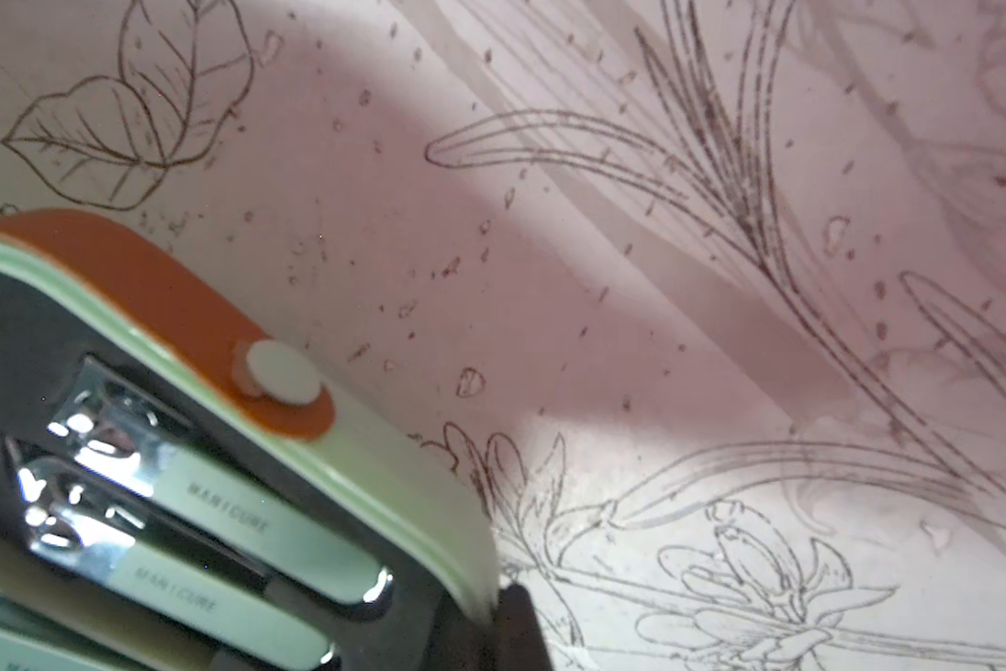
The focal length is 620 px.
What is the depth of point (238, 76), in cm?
11.9
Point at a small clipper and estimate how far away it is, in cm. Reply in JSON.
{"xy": [119, 432], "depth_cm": 8.8}
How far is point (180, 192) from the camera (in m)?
0.13
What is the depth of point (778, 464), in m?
0.11
